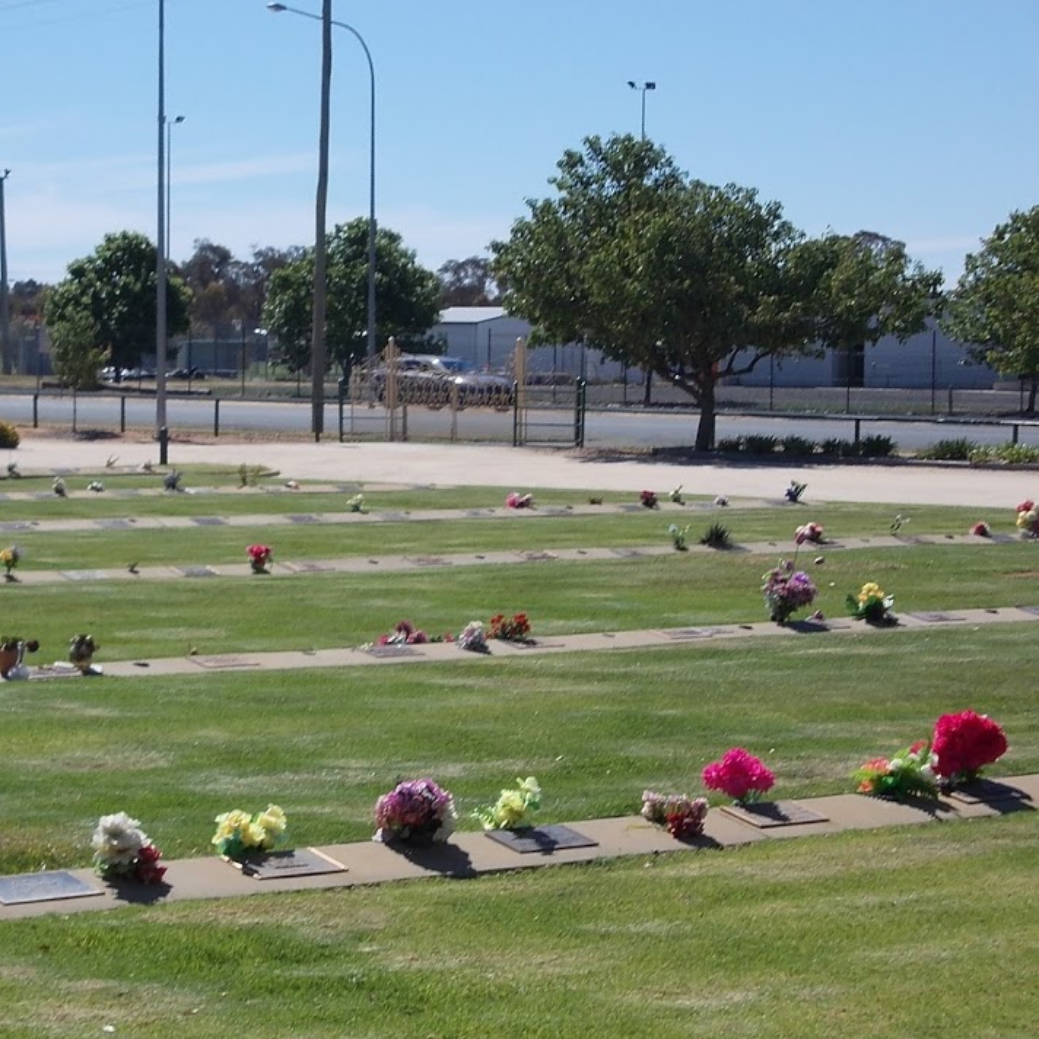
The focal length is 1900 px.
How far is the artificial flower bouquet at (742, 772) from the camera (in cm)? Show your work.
Opposite edges: (718, 758), (759, 798)
Real size ≈ 26.7 cm
Size in pixels = √((759 − 718)² + (798 − 758)²) = 57 px
Distance from the camera = focal length × real size / size in pixels = 1900 × 26.7 / 57 = 890.0 cm
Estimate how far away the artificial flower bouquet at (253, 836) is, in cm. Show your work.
Opposite edges: (211, 839), (285, 839)
Real size ≈ 30.7 cm
Size in pixels = 285 − 211 = 74 px
Distance from the camera = focal length × real size / size in pixels = 1900 × 30.7 / 74 = 788.2 cm
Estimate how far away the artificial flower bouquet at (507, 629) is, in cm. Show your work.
Opposite edges: (487, 629), (532, 629)
Real size ≈ 33.5 cm
Size in pixels = 532 − 487 = 45 px
Distance from the camera = focal length × real size / size in pixels = 1900 × 33.5 / 45 = 1414.4 cm
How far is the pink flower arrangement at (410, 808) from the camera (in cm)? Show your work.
Opposite edges: (373, 813), (456, 813)
Real size ≈ 35.2 cm
Size in pixels = 456 − 373 = 83 px
Distance from the camera = focal length × real size / size in pixels = 1900 × 35.2 / 83 = 805.8 cm
